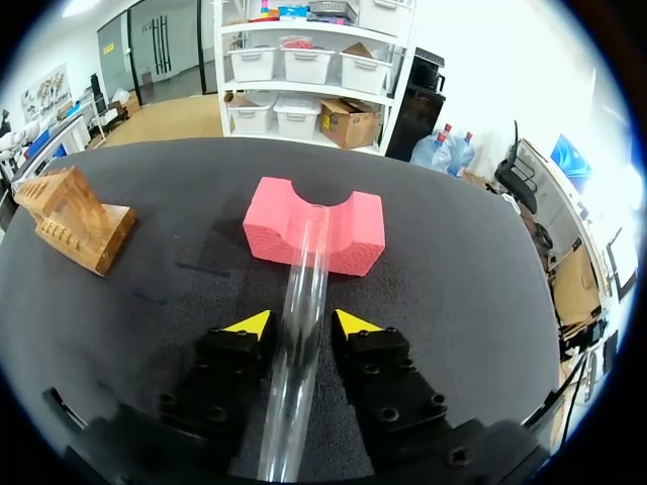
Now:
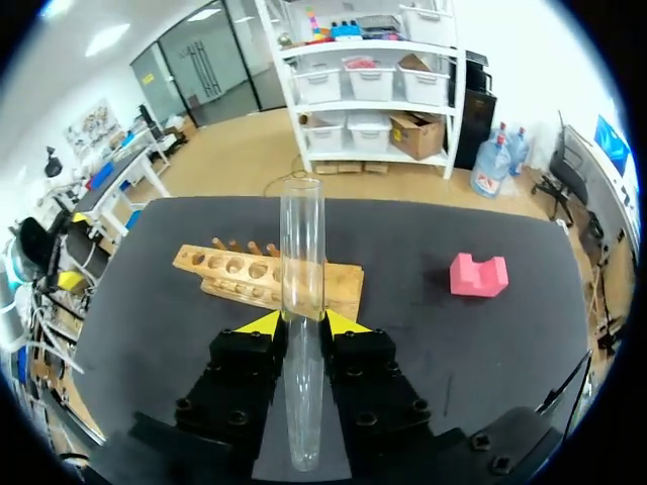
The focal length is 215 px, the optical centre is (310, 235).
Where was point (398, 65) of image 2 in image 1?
[341, 51]
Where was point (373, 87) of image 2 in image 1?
[307, 68]
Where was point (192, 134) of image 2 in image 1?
[134, 111]
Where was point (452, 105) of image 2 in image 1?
[391, 96]
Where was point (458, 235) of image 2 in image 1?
[308, 175]
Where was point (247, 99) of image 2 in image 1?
[194, 81]
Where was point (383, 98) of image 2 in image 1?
[316, 81]
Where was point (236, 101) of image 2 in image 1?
[184, 82]
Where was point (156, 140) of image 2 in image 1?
[98, 114]
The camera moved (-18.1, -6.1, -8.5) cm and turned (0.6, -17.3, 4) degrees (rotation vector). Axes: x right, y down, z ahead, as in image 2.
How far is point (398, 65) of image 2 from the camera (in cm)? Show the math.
Same point in image 1: (341, 51)
Lens distortion: too large to triangulate
Depth ≈ 98.7 cm
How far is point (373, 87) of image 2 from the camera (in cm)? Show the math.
Same point in image 1: (307, 68)
Lens distortion: too large to triangulate
Depth ≈ 102.7 cm
